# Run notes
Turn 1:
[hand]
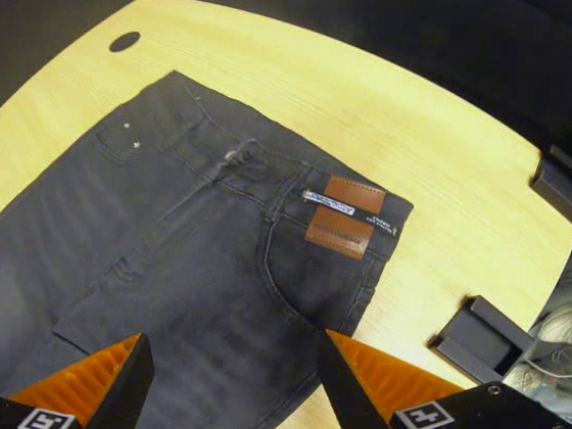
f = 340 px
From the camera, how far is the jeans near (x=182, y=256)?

24 centimetres.

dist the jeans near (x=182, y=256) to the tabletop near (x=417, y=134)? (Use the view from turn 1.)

23 centimetres.

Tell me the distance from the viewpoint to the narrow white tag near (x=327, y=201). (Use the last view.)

23 centimetres.

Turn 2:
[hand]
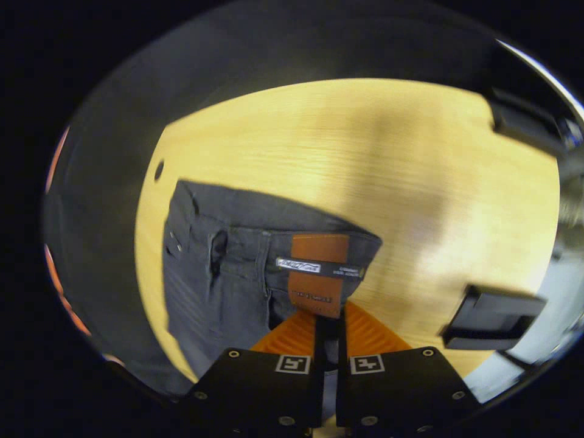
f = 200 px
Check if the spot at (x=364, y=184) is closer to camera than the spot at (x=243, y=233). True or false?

True.

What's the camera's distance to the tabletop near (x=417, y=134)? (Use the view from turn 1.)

26 centimetres.

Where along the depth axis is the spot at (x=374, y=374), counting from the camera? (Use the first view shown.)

11 centimetres.

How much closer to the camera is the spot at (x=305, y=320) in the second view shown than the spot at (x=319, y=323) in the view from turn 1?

10 centimetres.

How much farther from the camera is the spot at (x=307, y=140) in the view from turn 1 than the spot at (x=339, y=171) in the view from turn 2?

14 centimetres.

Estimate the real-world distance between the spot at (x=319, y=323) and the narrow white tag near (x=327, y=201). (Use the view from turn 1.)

10 centimetres.

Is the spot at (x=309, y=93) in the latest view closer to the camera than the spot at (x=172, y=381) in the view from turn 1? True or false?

True.

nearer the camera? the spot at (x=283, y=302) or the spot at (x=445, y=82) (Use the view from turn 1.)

The spot at (x=283, y=302).

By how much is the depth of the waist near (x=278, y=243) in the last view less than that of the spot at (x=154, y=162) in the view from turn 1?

13 centimetres.

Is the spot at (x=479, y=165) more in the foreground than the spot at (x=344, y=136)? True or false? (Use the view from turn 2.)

True.

